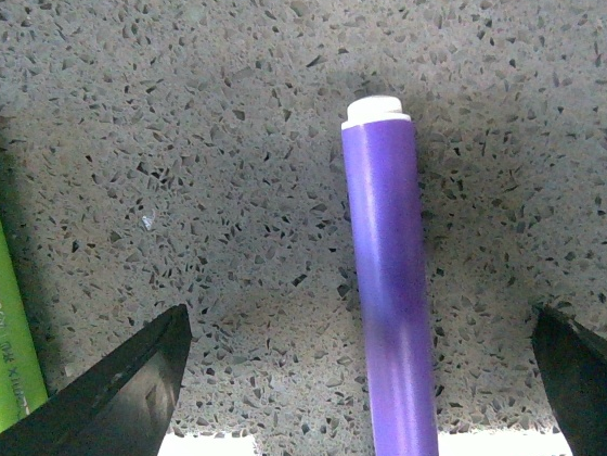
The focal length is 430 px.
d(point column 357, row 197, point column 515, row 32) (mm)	53
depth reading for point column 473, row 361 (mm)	102
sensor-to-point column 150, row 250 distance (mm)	109
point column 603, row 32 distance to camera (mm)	94
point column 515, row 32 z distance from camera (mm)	96
